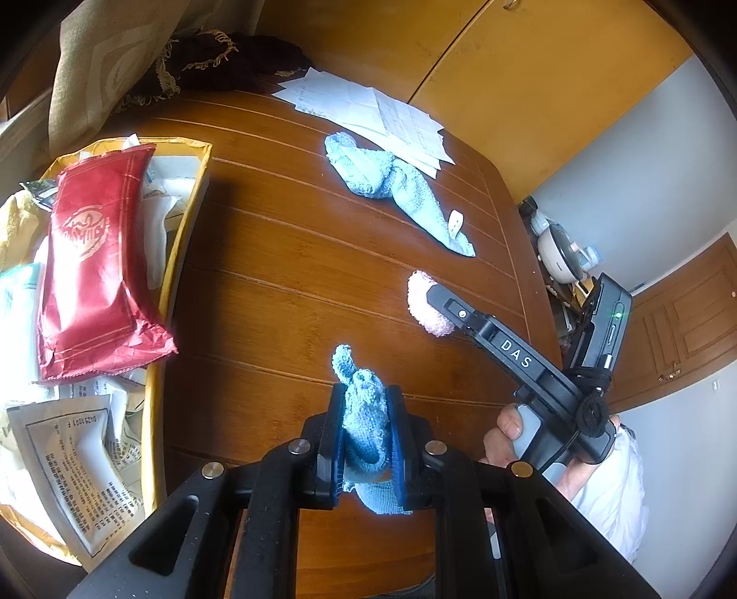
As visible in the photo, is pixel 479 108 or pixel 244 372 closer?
pixel 244 372

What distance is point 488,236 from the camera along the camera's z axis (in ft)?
1.30

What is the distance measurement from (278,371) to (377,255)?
0.480 feet

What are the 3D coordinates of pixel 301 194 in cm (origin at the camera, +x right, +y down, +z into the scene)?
(-6.2, -12.1, 25.5)

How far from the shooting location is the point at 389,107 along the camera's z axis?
17.78 inches

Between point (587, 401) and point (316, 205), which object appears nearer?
point (587, 401)

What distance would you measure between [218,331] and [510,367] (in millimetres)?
185

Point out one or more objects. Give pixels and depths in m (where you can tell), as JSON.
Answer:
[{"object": "small light-blue knitted sock", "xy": [365, 406], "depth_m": 0.102}, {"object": "wooden table", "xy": [286, 259], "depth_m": 0.219}, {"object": "yellow-rimmed tray", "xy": [180, 259]}, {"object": "red packet", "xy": [93, 259]}, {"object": "dark fringed cloth", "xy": [222, 61]}]

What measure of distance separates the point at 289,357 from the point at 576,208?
5.934ft

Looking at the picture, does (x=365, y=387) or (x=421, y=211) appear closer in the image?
(x=365, y=387)

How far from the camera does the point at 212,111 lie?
0.832 ft

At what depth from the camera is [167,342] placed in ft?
0.35

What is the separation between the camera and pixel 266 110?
0.967 ft

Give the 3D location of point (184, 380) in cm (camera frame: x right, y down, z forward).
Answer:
(-11.3, 4.0, 14.9)

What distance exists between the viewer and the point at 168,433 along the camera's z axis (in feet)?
0.43

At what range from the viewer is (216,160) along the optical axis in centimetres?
22.8

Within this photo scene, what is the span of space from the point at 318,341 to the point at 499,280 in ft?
0.92

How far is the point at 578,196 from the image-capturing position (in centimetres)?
115.8
